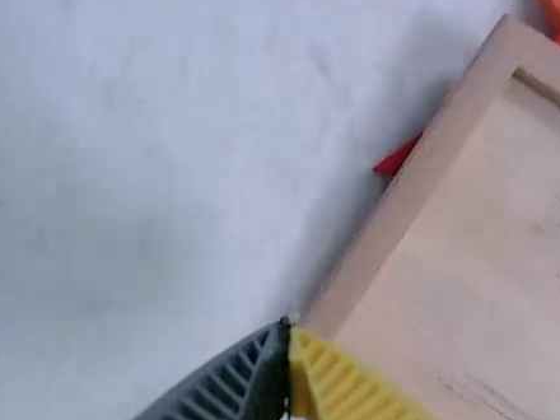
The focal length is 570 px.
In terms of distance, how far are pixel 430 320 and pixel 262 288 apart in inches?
1.93

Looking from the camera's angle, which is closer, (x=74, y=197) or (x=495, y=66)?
(x=495, y=66)

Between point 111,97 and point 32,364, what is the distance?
8.2 cm

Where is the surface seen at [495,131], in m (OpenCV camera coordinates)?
(0.057, -0.021, 0.149)

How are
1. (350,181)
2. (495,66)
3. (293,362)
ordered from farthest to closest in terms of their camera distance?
(350,181)
(495,66)
(293,362)

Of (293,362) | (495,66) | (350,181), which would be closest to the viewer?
(293,362)

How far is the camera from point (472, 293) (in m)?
0.15

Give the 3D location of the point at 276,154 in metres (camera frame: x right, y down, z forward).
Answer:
(-0.001, -0.016, 0.168)

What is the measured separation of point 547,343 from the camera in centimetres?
15.4

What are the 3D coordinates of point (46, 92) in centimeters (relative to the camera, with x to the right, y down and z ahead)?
(-6.7, -3.4, 17.3)

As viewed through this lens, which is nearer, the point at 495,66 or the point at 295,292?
the point at 495,66

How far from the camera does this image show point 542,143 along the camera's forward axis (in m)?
0.15

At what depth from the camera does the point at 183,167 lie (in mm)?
170

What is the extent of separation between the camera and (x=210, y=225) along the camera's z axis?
16.9 centimetres

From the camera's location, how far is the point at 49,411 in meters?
0.17

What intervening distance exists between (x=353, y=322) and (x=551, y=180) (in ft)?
0.22

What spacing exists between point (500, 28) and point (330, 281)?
7.9 centimetres

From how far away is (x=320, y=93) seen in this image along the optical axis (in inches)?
6.56

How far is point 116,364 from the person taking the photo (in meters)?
0.17

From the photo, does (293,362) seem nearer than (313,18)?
Yes

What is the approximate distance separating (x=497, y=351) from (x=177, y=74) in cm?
12.0

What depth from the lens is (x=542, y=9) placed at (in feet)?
0.53

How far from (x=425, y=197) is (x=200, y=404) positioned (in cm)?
8.3
